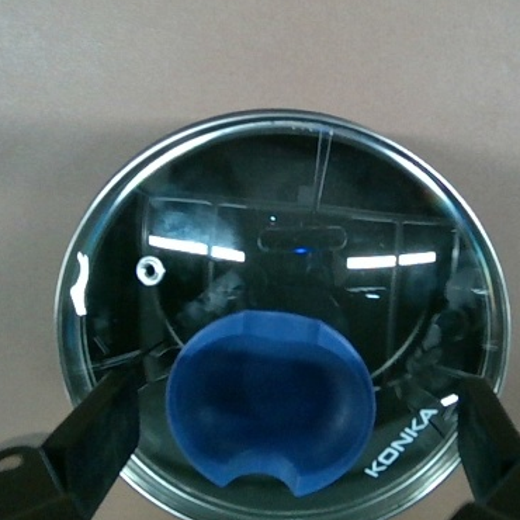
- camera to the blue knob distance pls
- 0.160 metres.
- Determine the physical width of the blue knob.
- 0.061 metres.
